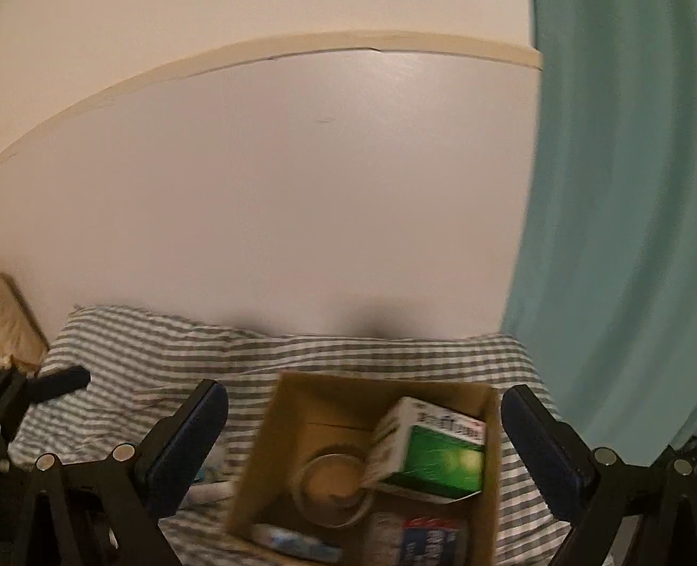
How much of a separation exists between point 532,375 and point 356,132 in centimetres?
38.7

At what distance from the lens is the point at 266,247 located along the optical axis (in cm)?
43.5

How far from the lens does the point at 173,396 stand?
1.349 ft

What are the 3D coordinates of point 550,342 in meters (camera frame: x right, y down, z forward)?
(0.382, 0.113, 0.528)

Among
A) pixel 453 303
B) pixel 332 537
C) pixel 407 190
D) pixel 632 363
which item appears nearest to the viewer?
pixel 332 537

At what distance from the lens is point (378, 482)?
0.24 metres

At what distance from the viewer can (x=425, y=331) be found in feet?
1.55

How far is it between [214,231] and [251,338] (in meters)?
0.17

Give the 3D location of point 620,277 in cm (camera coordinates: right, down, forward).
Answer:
(52.1, -1.2, 46.9)

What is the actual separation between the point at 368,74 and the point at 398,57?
4.0cm

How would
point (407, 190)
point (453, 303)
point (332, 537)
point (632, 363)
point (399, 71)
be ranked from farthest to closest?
point (632, 363), point (453, 303), point (407, 190), point (399, 71), point (332, 537)

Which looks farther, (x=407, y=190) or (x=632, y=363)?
(x=632, y=363)

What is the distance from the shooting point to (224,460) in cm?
33.6

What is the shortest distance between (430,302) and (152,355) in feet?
1.44

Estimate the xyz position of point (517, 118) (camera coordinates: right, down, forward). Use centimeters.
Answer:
(19.8, -19.6, 31.5)

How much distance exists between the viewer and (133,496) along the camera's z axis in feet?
0.16

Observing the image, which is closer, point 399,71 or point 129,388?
point 399,71

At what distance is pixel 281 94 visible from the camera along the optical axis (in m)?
0.34

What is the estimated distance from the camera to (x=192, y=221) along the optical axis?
0.43 meters

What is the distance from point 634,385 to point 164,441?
0.98 metres

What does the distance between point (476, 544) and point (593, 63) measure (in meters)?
0.60

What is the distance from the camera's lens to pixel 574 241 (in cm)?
42.3

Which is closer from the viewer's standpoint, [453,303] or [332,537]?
[332,537]
